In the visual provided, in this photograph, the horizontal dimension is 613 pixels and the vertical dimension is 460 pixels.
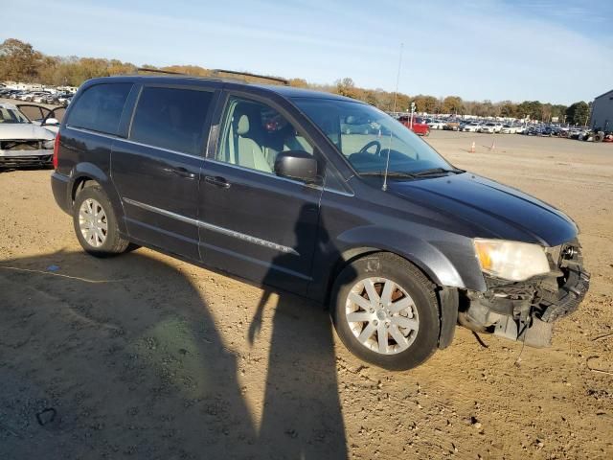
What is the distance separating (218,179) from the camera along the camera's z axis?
3773 millimetres

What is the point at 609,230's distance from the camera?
7359 mm

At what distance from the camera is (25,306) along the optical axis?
147 inches

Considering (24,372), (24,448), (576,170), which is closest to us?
(24,448)

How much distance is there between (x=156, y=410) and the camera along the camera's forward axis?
8.67 feet

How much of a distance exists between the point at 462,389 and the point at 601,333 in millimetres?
1711

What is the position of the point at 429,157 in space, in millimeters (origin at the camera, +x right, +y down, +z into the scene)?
(1159, -681, 4309)

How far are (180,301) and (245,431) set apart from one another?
1.75 meters

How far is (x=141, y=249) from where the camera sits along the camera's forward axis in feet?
17.4

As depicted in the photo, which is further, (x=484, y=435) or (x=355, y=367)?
(x=355, y=367)

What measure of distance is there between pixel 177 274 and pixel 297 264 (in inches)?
66.1

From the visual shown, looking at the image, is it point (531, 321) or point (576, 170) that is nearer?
point (531, 321)

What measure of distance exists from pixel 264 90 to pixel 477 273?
2204mm

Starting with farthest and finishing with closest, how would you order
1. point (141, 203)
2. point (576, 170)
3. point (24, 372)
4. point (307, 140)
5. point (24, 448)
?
point (576, 170) > point (141, 203) > point (307, 140) > point (24, 372) > point (24, 448)

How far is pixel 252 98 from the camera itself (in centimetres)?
380

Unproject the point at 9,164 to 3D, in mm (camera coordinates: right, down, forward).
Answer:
(-5926, -1307, 9117)

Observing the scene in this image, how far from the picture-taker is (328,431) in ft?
8.52

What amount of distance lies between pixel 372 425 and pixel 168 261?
10.1 feet

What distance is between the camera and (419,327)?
3027 millimetres

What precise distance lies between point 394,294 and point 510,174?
12797 mm

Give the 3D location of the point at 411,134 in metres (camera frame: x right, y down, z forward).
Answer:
(1.06, -0.96, 4.61)

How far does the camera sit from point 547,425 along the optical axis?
2.78m

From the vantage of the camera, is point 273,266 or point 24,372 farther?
point 273,266
